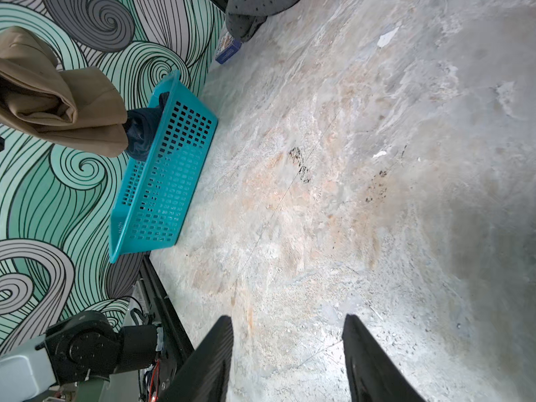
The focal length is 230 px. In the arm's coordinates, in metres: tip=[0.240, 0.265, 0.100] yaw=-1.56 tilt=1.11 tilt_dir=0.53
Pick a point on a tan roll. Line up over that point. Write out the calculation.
Tan roll: at (59, 105)
Spot straight below the gripper: (379, 322)
Gap right in the image ≈ -0.287 m
Gap up in the image ≈ 0.232 m
Image right, in the arm's axes = (cos(yaw), sin(yaw)) = (cos(-1.56), sin(-1.56)) = (0.011, -1.000)
Image up, in the arm's axes = (-sin(yaw), cos(yaw)) = (1.000, 0.011)
Move = gap right × image right + gap up × image up = -0.287 × (0.011, -1.000) + 0.232 × (1.000, 0.011) = (0.229, 0.290) m
Target = tip + move = (0.240, 0.265) + (0.229, 0.290) = (0.469, 0.555) m
Length of the move = √(0.229² + 0.290²) = 0.370 m
Already lined up (within 0.02 m)? 0.370 ≥ 0.02, so no
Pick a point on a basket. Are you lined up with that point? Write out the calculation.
Basket: at (160, 195)
Spot straight below the gripper: (379, 322)
Gap right in the image ≈ -0.355 m
Gap up in the image ≈ 0.188 m
Image right, in the arm's axes = (cos(yaw), sin(yaw)) = (cos(-1.56), sin(-1.56)) = (0.011, -1.000)
Image up, in the arm's axes = (-sin(yaw), cos(yaw)) = (1.000, 0.011)
Move = gap right × image right + gap up × image up = -0.355 × (0.011, -1.000) + 0.188 × (1.000, 0.011) = (0.184, 0.357) m
Target = tip + move = (0.240, 0.265) + (0.184, 0.357) = (0.424, 0.622) m
Length of the move = √(0.184² + 0.357²) = 0.402 m
Lined up (within 0.02 m)? 0.402 ≥ 0.02, so no
